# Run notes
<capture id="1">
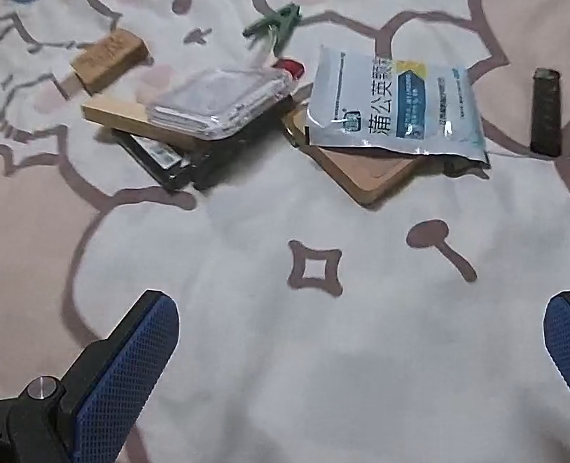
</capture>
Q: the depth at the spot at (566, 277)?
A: Around 16.2 cm.
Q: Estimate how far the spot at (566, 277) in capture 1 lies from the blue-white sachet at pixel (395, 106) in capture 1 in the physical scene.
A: Around 12.1 cm.
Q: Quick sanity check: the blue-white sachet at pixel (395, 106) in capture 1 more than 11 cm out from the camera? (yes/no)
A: Yes.
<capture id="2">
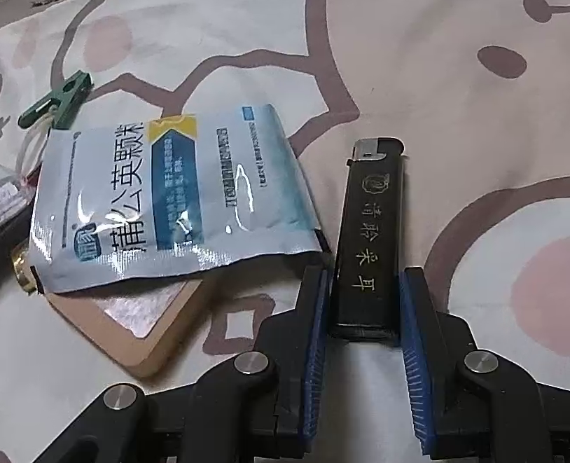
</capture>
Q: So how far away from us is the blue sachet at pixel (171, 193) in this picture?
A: Around 13.3 cm.
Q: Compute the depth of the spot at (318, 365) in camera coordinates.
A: Around 9.1 cm.
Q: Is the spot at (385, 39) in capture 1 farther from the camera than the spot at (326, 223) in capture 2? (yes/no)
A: Yes.
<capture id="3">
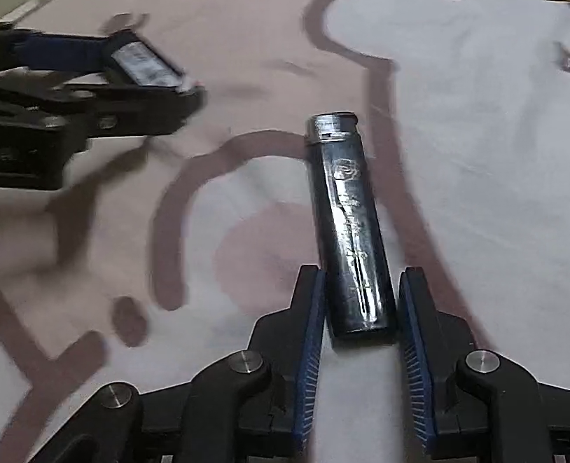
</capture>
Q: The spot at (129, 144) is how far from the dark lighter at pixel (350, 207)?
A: Around 9.1 cm.
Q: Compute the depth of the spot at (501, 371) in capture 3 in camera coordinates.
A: Around 7.2 cm.
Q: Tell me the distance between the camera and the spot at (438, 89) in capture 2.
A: Around 17.3 cm.
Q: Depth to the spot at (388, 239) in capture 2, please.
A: Around 12.6 cm.
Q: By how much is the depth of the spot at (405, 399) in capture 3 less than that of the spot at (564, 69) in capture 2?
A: 5.6 cm.
